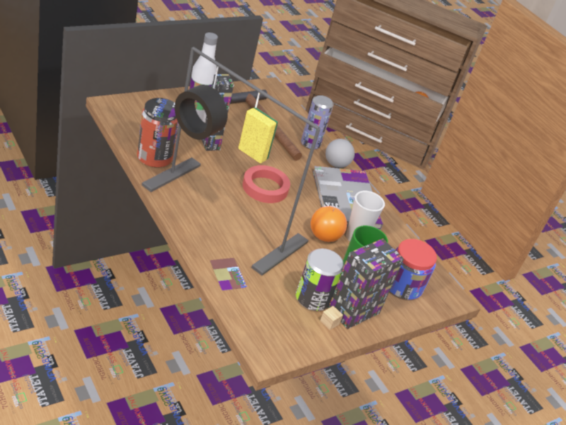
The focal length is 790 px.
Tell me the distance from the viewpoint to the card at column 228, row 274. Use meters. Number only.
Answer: 1.6
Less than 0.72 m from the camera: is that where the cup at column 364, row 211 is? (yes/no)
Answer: No.
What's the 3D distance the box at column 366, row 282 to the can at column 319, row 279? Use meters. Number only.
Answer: 0.1
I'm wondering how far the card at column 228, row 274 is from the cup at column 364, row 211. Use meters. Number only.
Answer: 0.3
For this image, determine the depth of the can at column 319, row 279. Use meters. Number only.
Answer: 1.5
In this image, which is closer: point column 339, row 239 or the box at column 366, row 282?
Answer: box at column 366, row 282
